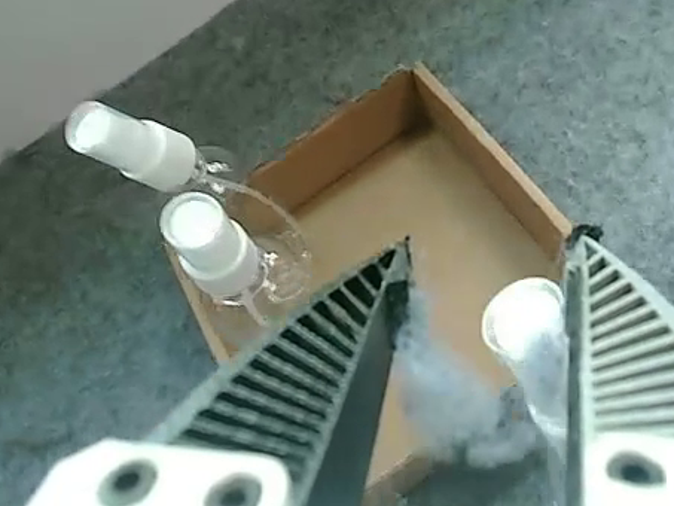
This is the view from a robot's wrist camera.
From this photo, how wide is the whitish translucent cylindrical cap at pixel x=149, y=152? around 0.7 inches
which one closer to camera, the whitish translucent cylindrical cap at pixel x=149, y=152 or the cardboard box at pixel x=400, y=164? the whitish translucent cylindrical cap
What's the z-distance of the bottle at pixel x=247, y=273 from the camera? around 8.7 inches
